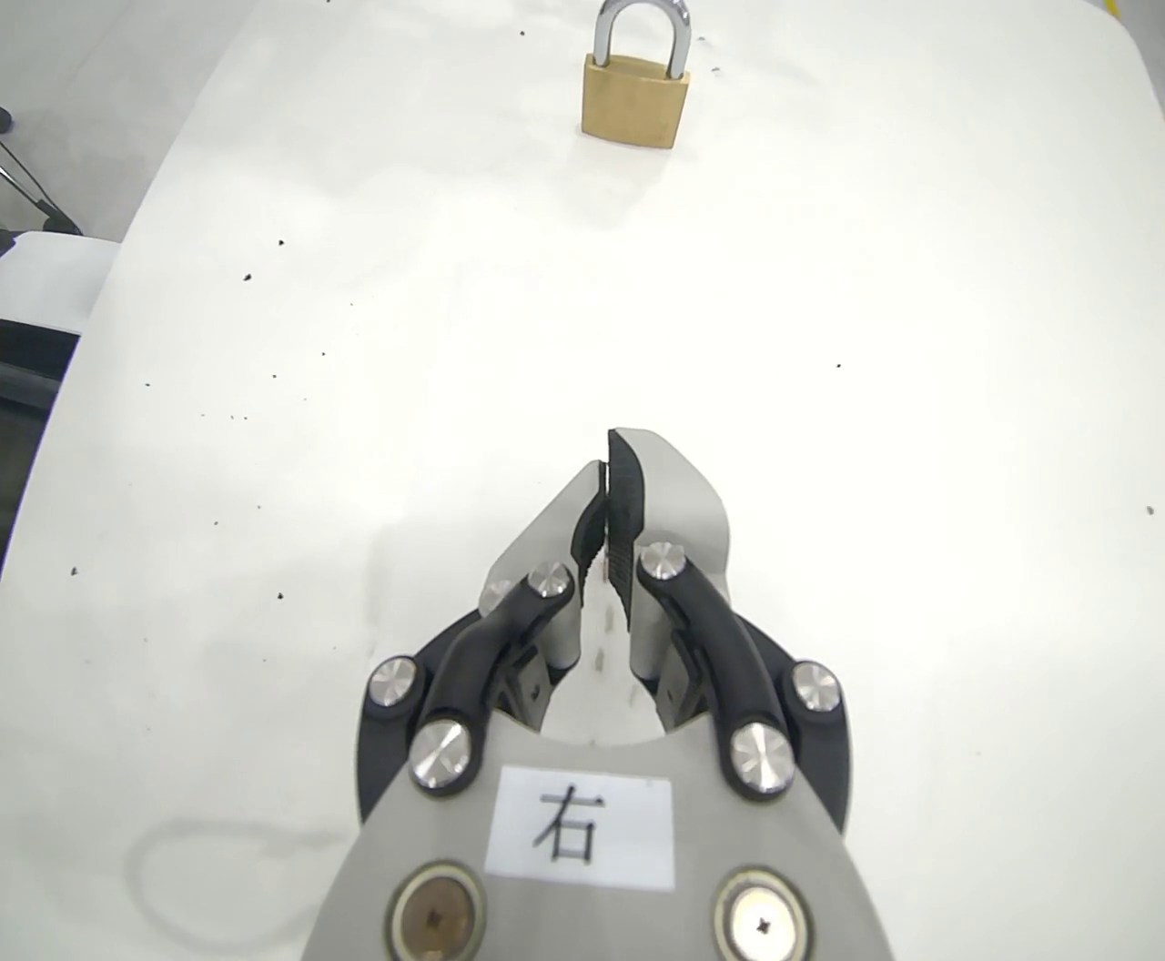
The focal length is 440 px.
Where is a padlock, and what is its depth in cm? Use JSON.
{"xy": [637, 98], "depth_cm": 18.5}
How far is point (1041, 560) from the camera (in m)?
0.173
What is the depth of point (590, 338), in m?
0.181
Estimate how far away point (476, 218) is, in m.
0.192
